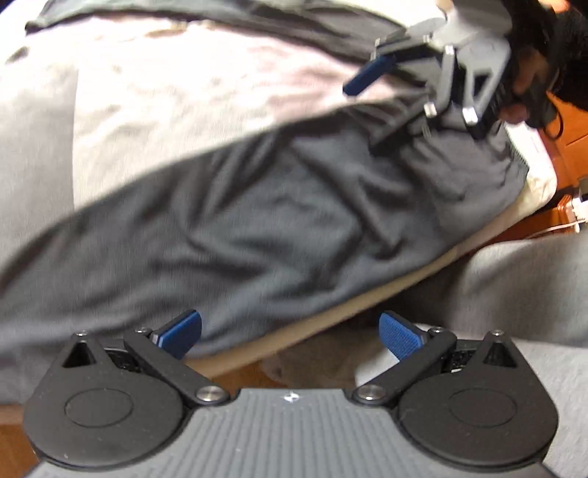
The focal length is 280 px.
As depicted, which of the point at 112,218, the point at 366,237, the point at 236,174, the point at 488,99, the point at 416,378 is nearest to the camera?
the point at 416,378

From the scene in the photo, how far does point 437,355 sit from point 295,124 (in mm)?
199

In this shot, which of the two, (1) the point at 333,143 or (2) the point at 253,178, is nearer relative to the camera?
(2) the point at 253,178

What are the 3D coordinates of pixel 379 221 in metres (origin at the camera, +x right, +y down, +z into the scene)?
(0.074, -0.022, 0.220)

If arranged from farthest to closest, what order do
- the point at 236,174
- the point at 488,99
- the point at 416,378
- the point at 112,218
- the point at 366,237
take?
1. the point at 366,237
2. the point at 236,174
3. the point at 112,218
4. the point at 488,99
5. the point at 416,378

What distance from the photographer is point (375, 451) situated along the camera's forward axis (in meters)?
0.041

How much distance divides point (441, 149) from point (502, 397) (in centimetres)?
32.5

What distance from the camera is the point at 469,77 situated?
10.8 cm

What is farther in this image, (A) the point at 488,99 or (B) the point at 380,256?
(B) the point at 380,256

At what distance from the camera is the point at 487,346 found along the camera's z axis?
0.235 ft

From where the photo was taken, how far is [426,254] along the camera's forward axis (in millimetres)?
238

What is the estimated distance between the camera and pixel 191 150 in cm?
18.6

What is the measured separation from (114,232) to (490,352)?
0.209m

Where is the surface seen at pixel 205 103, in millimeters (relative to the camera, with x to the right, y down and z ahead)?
(-72, -120, 198)

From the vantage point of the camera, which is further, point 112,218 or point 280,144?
point 280,144

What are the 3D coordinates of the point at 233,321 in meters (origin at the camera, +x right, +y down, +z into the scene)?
(-0.037, 0.047, 0.168)

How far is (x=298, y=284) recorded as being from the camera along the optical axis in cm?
18.9

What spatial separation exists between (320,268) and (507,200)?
370 millimetres

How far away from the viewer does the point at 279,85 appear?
0.751 ft

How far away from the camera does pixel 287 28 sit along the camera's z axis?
25.3 cm

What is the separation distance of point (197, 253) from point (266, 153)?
0.092 metres

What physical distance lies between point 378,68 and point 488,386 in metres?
0.256

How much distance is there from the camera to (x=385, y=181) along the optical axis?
23.3 cm
